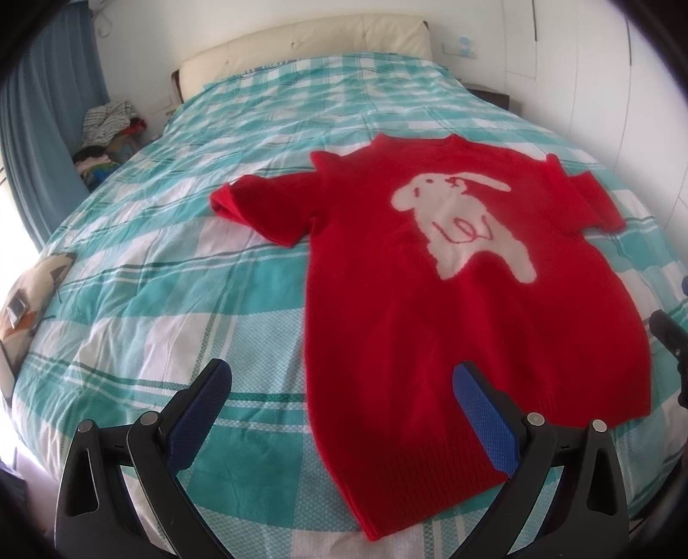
Q: For this image, determine the depth of the surface at <539, 378>. Measure in centimetres. Leave out the unit.
A: 13.8
Q: Which of the surface at <321, 366> or the surface at <373, 97> is the shorter distance from the camera?
A: surface at <321, 366>
Q: Say how far the surface at <232, 400> is from the surface at <481, 264>. Measure in centimetres. Leave out the unit.
A: 23.8
Q: Less than 47 cm between the lens and the surface at <481, 264>? True or false?
A: True.
Q: Who's closer to the camera, the surface at <379, 242> or the surface at <232, 400>?
A: surface at <232, 400>
Q: Find the distance between the surface at <529, 112> and the camera. Measure in centimetres. Leave out the unit.
A: 115.5
Q: distance the surface at <529, 112> and the surface at <539, 378>
Measure in centimetres. Leave out the unit.
A: 195.7
